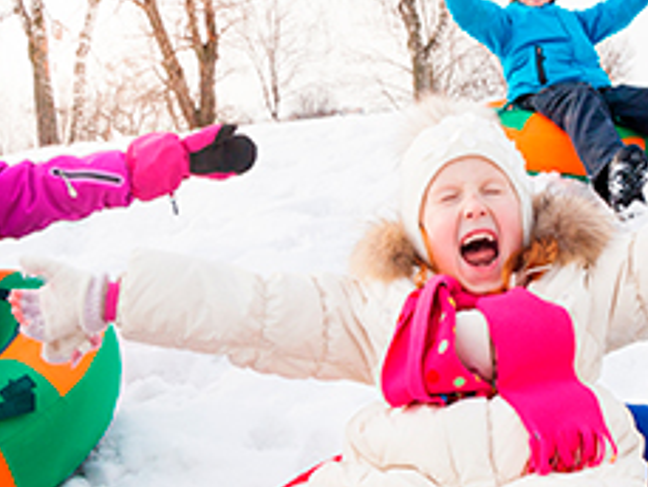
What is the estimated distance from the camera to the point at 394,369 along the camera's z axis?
185 cm

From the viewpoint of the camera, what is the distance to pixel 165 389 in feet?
10.3

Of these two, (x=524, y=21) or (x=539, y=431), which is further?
(x=524, y=21)

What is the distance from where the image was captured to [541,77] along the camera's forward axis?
15.5 ft

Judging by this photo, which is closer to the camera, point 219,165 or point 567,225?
point 567,225

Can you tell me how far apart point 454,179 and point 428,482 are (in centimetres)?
65

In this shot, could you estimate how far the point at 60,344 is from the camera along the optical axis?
183cm

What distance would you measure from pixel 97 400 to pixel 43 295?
2.63ft

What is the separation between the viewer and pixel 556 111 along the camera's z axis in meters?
4.49

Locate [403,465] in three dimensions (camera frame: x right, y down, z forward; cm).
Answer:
(15, 41, 177)

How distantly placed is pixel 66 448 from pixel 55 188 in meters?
0.78

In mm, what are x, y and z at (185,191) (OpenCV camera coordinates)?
(-777, -298, 5293)

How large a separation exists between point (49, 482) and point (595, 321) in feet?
4.61

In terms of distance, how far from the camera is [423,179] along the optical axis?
2063 mm

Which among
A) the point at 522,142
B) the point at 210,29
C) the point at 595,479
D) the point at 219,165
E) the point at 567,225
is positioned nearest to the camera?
the point at 595,479

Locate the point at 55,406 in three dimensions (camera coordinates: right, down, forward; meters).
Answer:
(-0.67, 0.40, 2.35)

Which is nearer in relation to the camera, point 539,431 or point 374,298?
point 539,431

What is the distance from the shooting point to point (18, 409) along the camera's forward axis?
229 centimetres

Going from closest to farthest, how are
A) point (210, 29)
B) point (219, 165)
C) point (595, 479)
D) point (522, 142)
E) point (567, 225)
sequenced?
point (595, 479)
point (567, 225)
point (219, 165)
point (522, 142)
point (210, 29)

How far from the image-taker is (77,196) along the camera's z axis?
8.99ft

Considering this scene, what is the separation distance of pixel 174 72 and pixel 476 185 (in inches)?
411

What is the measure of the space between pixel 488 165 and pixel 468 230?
19cm

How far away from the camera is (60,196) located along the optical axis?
9.02 feet
